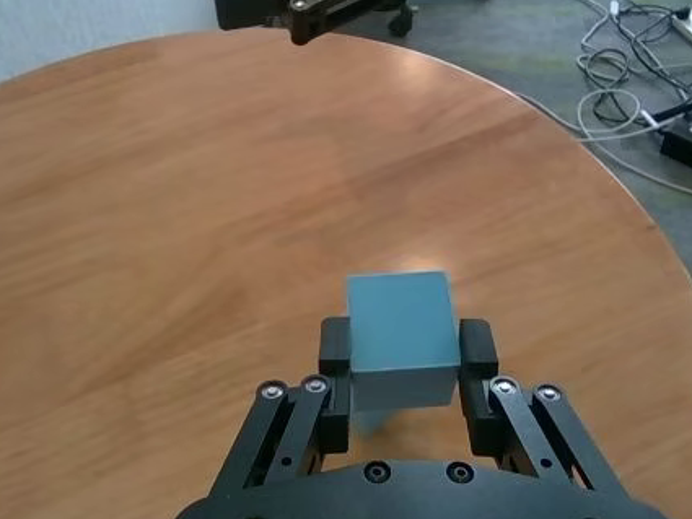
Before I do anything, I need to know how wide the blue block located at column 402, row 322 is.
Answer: About 2.8 centimeters across.
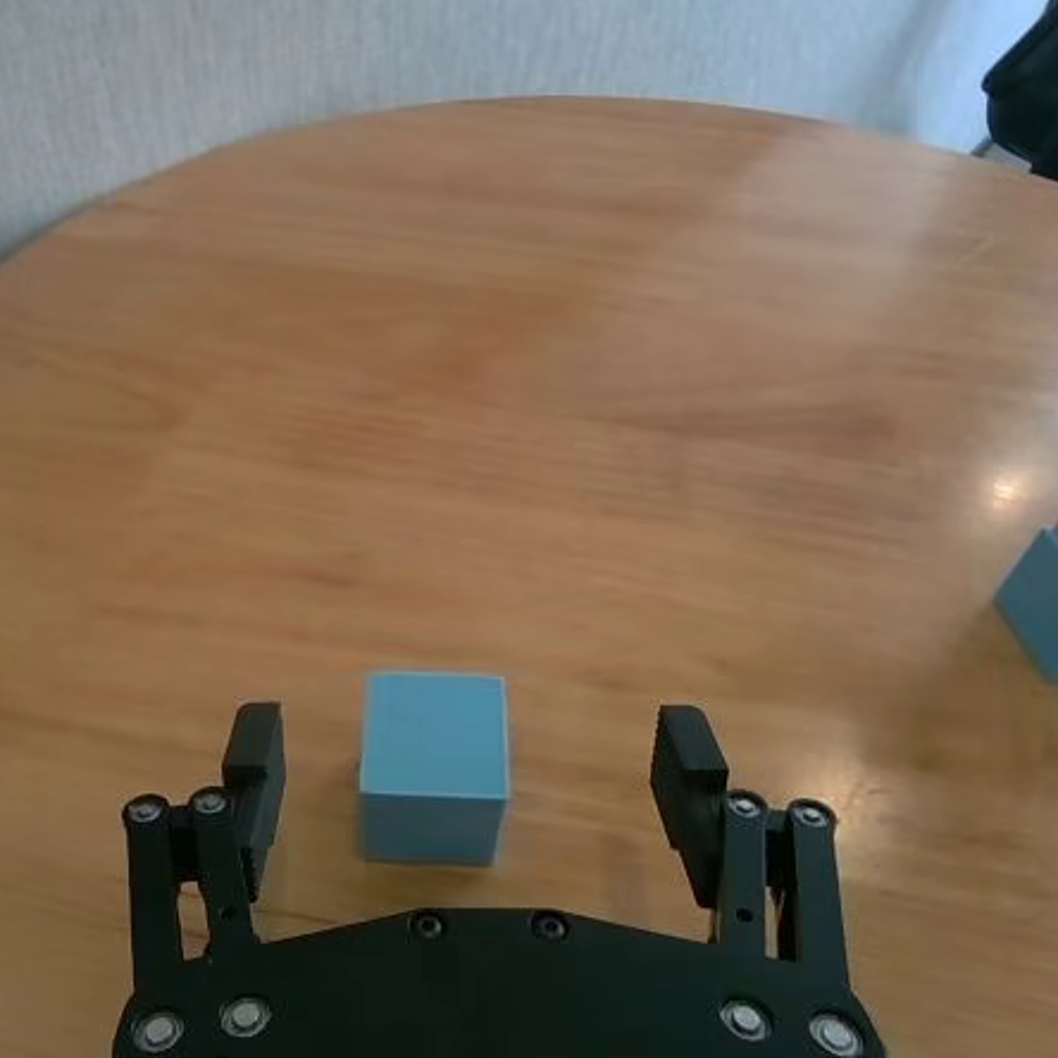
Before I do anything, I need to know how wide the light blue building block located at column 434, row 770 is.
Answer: About 3.0 centimeters across.
